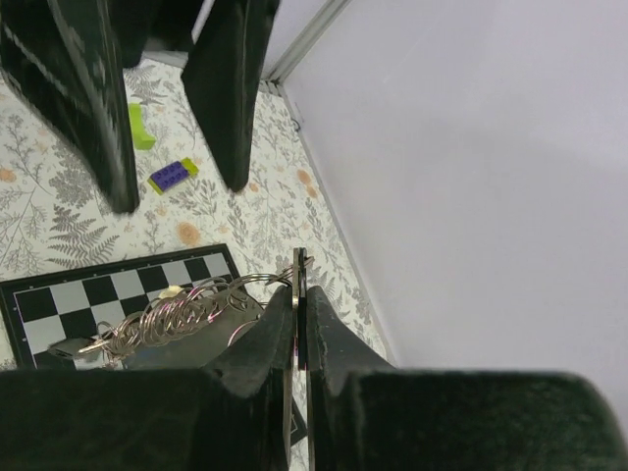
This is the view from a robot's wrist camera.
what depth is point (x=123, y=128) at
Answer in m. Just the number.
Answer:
0.151
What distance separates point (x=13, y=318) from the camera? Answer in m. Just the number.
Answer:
0.438
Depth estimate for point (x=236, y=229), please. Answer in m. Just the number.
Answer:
0.740
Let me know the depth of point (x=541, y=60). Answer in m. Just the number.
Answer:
0.678
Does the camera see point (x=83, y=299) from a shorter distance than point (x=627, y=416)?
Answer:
Yes.
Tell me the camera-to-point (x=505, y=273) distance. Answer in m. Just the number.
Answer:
0.720
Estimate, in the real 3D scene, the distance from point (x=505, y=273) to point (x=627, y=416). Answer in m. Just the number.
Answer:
0.256
